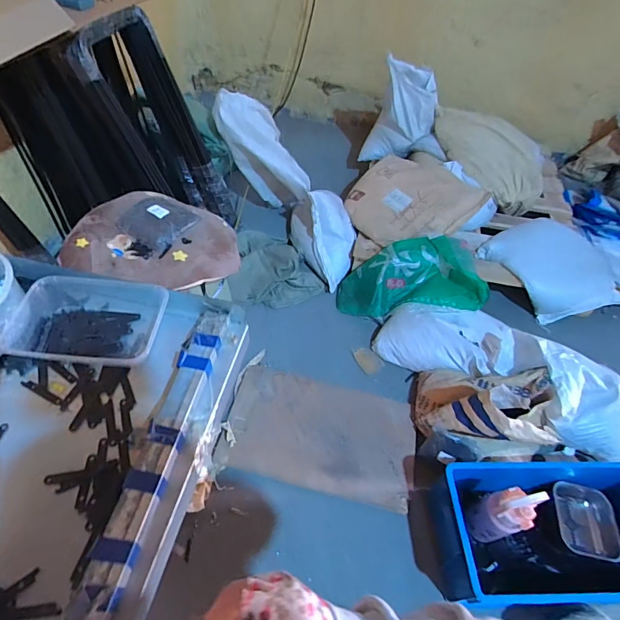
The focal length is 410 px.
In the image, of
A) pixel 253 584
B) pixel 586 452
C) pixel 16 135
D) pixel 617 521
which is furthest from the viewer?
pixel 16 135

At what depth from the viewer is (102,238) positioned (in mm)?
1021

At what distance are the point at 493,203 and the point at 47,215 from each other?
1.823 m

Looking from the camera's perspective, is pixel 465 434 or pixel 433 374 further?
pixel 433 374

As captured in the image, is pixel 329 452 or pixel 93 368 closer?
pixel 93 368

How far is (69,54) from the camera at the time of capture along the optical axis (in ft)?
3.619

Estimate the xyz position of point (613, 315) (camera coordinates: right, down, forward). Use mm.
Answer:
(1250, 24, 1690)

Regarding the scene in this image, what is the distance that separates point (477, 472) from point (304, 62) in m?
2.206

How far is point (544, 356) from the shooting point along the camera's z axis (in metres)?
1.286

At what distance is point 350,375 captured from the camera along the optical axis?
1.508 metres

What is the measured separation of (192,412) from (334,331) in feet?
3.818

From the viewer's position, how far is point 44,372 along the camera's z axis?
0.461m

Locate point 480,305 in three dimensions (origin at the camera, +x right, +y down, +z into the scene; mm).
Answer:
(653, -17, 1570)

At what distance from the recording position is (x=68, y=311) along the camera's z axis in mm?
503

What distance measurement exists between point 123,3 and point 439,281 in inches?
54.24

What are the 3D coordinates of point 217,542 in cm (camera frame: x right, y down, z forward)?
(-24.3, 60.9, 107.7)

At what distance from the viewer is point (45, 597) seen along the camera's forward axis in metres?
0.331

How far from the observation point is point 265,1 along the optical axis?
2.144 meters

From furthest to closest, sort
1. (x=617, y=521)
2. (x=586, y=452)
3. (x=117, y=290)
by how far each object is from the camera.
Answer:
(x=586, y=452)
(x=617, y=521)
(x=117, y=290)

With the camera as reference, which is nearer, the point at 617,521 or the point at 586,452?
the point at 617,521

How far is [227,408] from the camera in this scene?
129.2 centimetres

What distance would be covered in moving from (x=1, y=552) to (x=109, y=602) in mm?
114

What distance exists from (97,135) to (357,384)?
1.215 m
